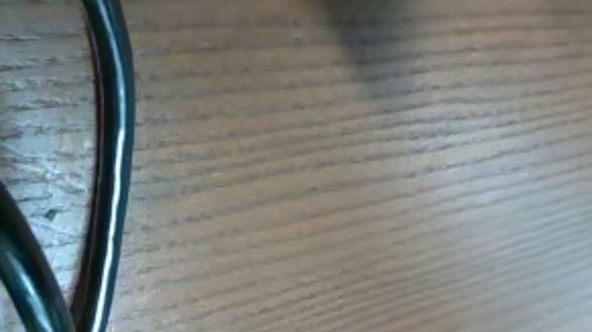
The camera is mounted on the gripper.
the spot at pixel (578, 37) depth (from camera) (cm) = 15.6
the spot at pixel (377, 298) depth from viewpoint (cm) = 16.4
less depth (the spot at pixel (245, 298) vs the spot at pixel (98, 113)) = spot at pixel (98, 113)
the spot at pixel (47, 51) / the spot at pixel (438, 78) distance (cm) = 7.8
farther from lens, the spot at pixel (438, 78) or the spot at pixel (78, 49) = spot at pixel (438, 78)
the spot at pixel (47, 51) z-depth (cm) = 8.2
